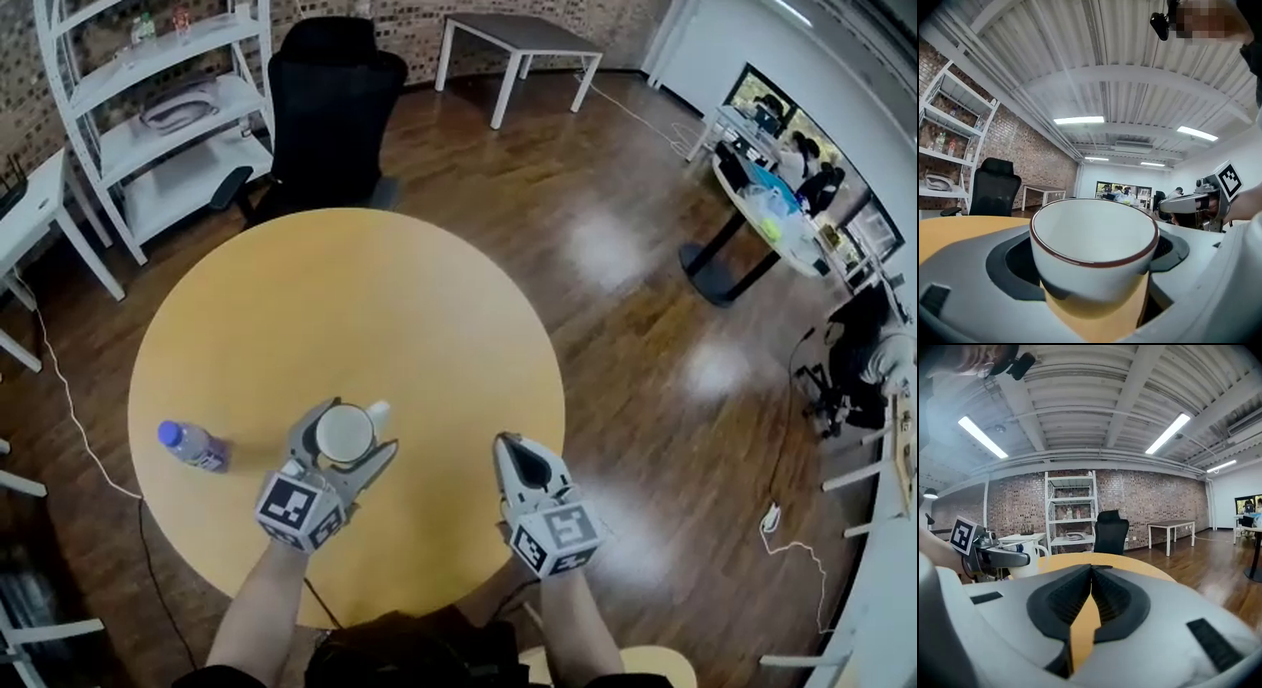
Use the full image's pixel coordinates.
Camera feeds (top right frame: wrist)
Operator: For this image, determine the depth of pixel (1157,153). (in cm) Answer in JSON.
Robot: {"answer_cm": 411.1}
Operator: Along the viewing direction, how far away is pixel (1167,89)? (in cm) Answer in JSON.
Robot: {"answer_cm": 134.1}
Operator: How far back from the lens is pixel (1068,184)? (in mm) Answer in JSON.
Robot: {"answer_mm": 5607}
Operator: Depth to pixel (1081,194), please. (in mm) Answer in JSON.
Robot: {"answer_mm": 5830}
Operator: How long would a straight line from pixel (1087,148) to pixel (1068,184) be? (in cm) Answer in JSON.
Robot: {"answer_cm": 225.6}
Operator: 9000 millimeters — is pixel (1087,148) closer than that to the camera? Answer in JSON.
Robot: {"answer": true}
